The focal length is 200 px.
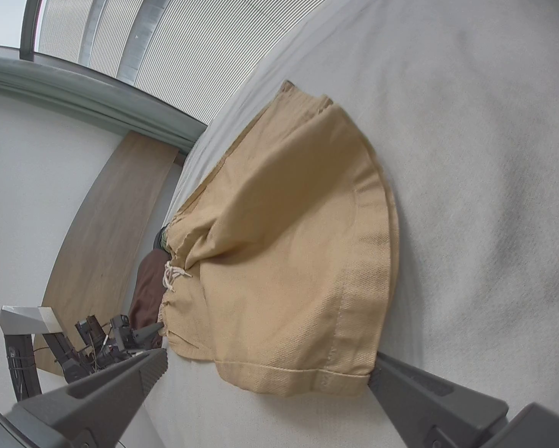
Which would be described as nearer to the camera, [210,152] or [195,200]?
[195,200]

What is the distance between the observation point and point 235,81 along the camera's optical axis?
1.039m

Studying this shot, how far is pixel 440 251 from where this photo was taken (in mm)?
90

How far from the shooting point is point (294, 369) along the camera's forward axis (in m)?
0.078

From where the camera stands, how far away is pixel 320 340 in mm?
84

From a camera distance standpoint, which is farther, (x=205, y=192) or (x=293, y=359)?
(x=205, y=192)

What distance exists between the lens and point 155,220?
1008 mm

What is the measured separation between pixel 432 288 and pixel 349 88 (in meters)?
0.218

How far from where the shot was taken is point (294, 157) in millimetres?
154

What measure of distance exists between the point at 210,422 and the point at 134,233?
1.036m

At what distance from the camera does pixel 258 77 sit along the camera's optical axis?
0.644m

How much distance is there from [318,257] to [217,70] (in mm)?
1306

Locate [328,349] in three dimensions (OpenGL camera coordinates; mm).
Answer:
(25, -59, -82)

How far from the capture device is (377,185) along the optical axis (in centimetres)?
12.2

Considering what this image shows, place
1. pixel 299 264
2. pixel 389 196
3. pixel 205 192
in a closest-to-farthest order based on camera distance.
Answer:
pixel 389 196 < pixel 299 264 < pixel 205 192

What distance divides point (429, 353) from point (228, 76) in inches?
54.12

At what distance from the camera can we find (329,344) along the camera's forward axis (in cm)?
8.4

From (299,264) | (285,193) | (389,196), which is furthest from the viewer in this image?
(285,193)

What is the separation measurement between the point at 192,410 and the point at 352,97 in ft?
1.455

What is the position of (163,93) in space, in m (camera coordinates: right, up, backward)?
(-0.725, 0.874, -1.051)

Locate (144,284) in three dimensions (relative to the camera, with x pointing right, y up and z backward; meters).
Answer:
(-0.400, -0.170, -0.486)

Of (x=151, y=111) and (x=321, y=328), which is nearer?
(x=321, y=328)

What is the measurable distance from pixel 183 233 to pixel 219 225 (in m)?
0.124
